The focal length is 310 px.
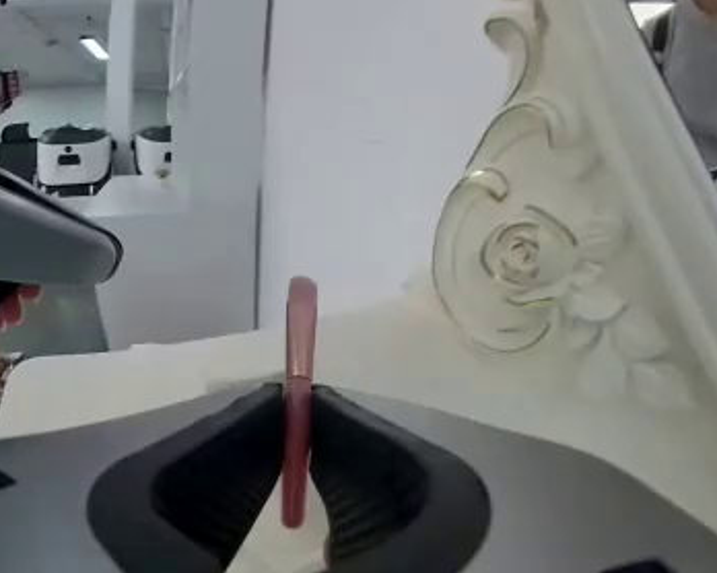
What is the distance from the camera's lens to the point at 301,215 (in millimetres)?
710

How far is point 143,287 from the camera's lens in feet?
3.055

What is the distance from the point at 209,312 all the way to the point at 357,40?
3.361 ft

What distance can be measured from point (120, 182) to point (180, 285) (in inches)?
28.81

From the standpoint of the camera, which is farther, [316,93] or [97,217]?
[97,217]

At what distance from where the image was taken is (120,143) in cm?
189.1

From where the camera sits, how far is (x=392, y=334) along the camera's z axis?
0.274 metres

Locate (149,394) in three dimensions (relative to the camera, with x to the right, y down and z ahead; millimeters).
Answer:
(-197, 113, 259)

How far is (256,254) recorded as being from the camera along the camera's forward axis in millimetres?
1093

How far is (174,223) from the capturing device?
0.897 metres

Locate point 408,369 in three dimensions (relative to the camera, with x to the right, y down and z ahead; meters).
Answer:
(0.038, 0.062, 0.235)

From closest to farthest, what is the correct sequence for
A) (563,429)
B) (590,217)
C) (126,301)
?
(590,217) → (563,429) → (126,301)

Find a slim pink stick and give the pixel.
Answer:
[299,394]

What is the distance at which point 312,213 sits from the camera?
0.667m

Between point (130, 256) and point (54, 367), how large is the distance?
789 millimetres

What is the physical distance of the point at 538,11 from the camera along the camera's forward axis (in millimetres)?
147

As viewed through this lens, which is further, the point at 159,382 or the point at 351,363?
the point at 159,382

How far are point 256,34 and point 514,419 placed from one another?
3.674 ft
